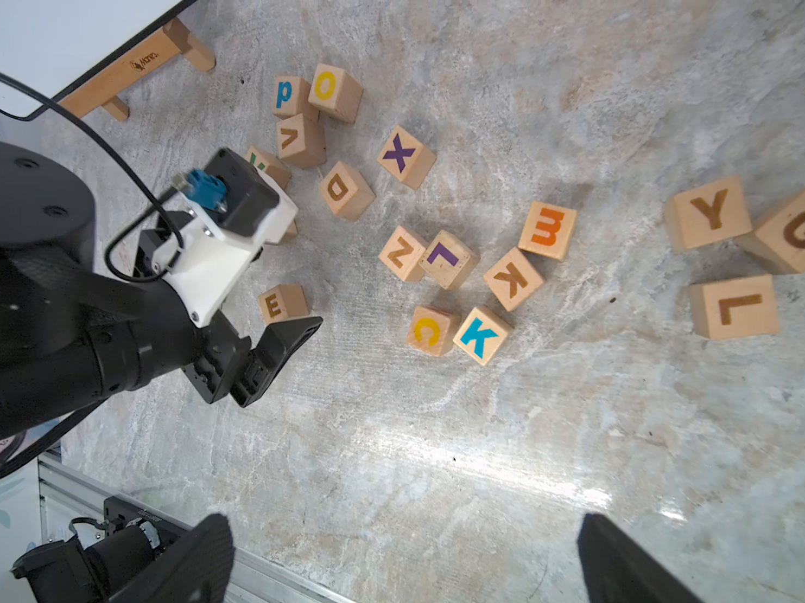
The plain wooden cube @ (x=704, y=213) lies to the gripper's right.
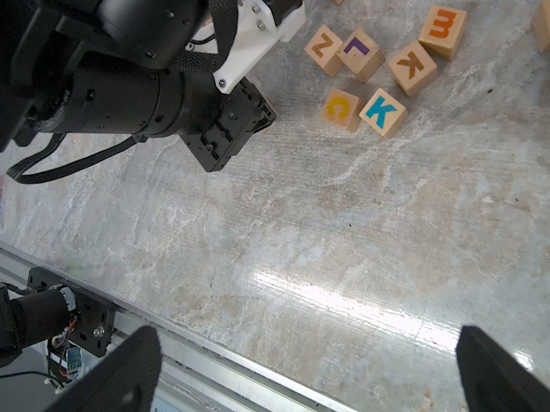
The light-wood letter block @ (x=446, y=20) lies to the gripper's right.
